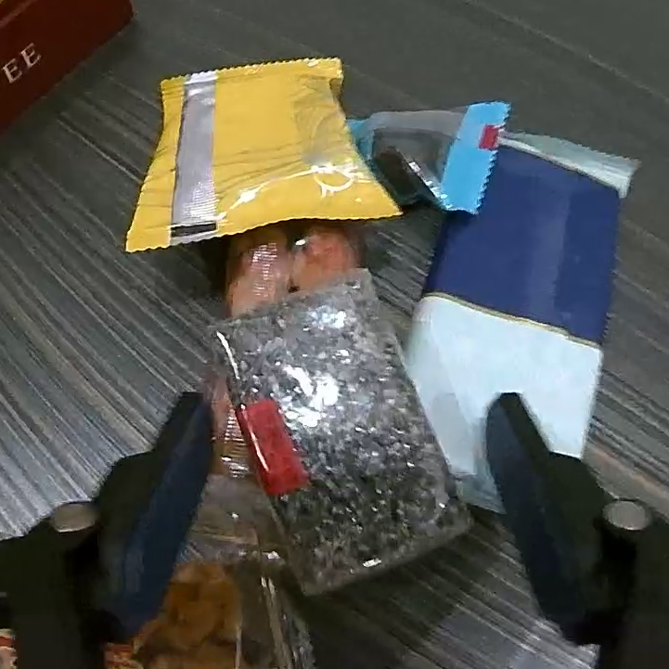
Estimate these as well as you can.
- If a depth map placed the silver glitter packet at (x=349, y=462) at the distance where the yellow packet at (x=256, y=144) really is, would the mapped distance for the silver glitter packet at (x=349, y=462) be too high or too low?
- too high
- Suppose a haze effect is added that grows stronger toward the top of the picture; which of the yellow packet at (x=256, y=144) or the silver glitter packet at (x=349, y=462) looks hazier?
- the yellow packet
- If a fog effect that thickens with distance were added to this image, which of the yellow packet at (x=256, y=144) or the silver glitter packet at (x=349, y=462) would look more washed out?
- the yellow packet
